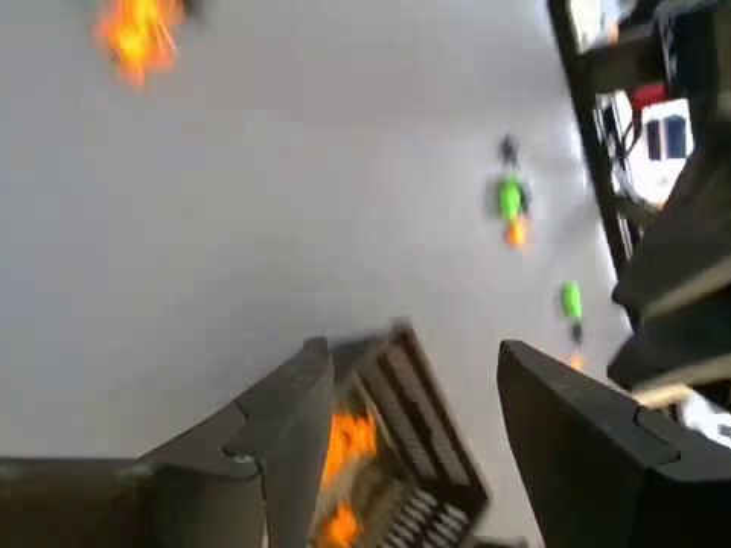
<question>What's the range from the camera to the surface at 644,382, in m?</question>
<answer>0.166 m</answer>
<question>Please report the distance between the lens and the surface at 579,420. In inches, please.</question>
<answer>2.7 in</answer>
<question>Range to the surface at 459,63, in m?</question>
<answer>0.381 m</answer>
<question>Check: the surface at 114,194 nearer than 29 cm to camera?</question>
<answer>yes</answer>
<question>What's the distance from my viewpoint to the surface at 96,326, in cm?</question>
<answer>20.4 cm</answer>
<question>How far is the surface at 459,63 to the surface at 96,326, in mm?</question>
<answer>315 mm</answer>
